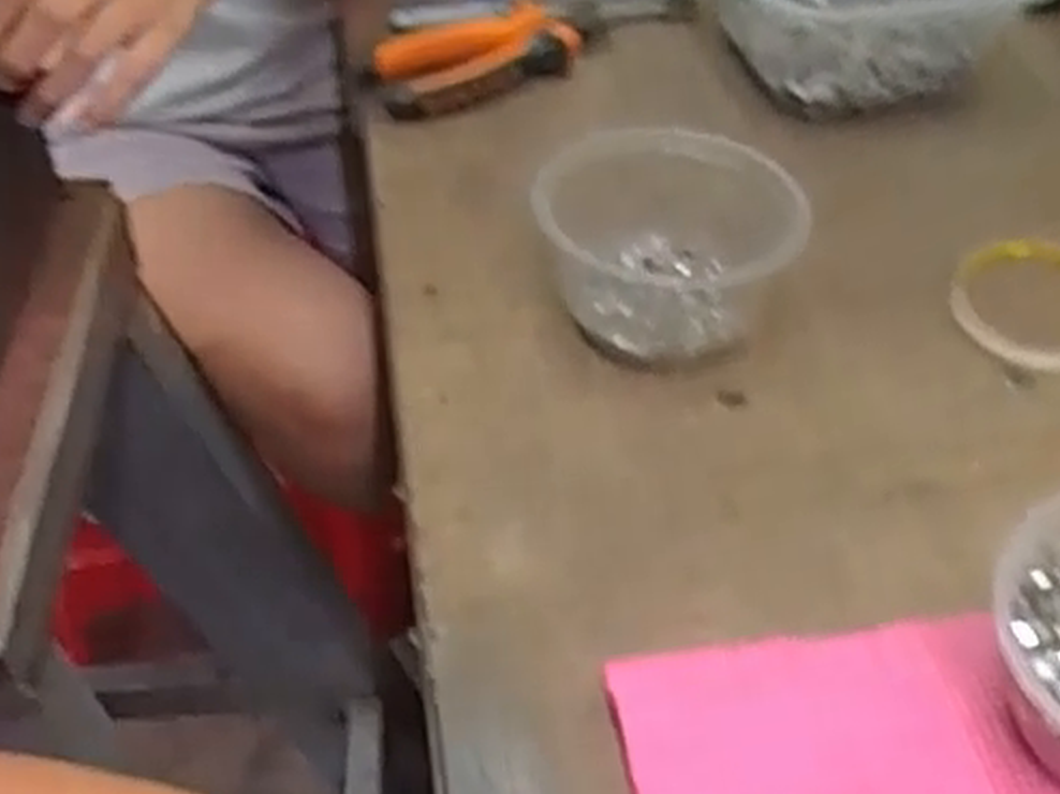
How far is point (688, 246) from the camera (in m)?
0.545
